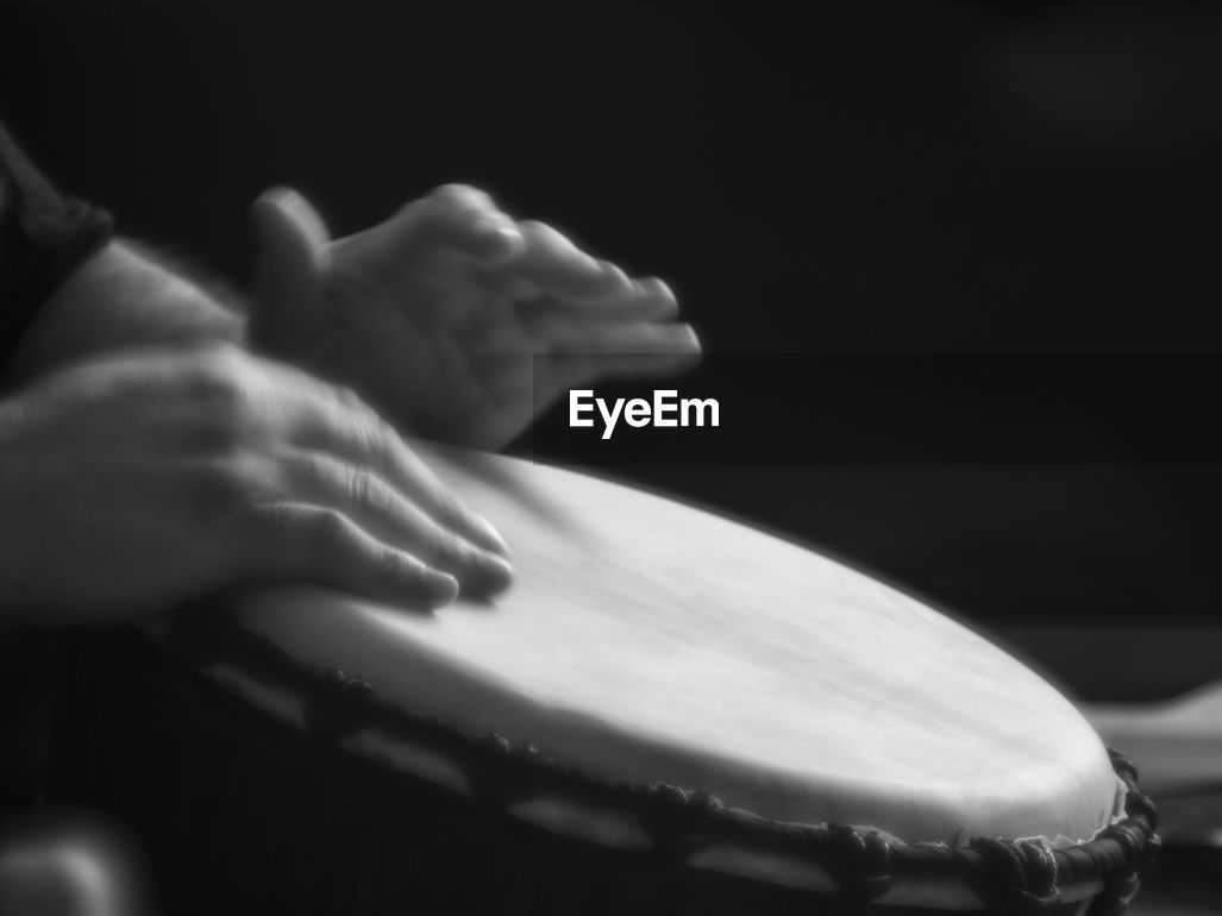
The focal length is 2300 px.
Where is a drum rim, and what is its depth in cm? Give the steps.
Location: (690, 808)
Endpoints: (157, 640), (1132, 892)
Apparent size = √((1132 − 157)² + (892 − 640)²) = 1007 px
True size ≈ 33.0 cm
Distance from the camera = focal length × true size / apparent size = 2300 × 33.0 / 1007 = 75.4 cm
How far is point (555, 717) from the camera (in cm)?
74.7
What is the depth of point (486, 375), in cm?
103.2
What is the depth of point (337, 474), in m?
0.775
